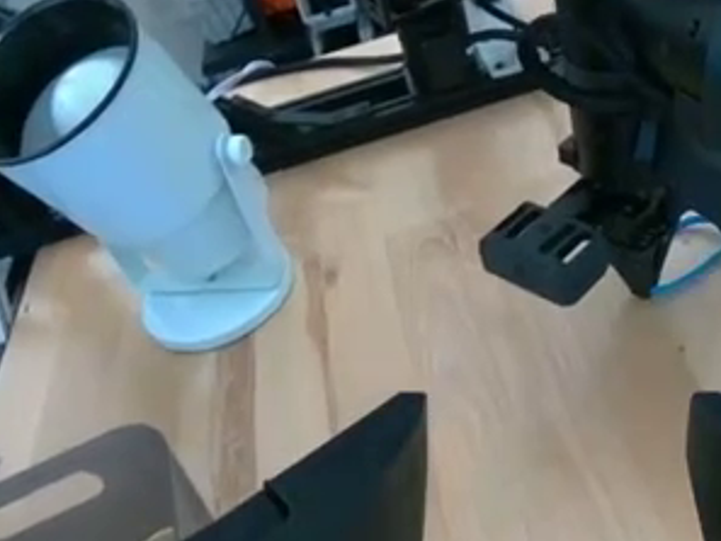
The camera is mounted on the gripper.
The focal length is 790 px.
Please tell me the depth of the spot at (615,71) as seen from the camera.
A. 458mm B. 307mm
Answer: B.
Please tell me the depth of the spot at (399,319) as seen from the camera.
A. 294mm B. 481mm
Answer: B.
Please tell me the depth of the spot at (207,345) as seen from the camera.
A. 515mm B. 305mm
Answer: A.
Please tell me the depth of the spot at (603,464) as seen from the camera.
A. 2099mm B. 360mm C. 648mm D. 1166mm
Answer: B.
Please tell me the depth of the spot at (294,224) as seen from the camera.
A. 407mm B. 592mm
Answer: B.
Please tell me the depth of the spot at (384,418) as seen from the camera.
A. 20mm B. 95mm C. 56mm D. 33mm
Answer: B.
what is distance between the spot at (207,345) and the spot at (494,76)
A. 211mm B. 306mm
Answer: B.
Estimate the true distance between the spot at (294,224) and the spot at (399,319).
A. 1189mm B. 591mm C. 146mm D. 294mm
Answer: C.
